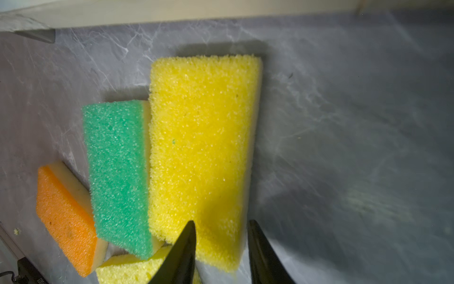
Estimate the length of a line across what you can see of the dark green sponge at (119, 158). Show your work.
Real span ≈ 11.7 cm
Edges: (115, 102), (128, 251)
Span in the image = sqrt((128 - 115)^2 + (251 - 102)^2) = 150 px
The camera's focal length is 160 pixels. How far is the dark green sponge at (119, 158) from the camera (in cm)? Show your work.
Distance from the camera = focal length * real span / span in the image = 160 * 11.7 / 150 = 12.5 cm
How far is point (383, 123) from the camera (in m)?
0.07
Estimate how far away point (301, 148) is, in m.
0.09
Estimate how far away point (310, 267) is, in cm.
9.4
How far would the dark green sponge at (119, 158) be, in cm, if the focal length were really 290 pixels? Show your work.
Distance from the camera = focal length * real span / span in the image = 290 * 11.7 / 150 = 22.6 cm
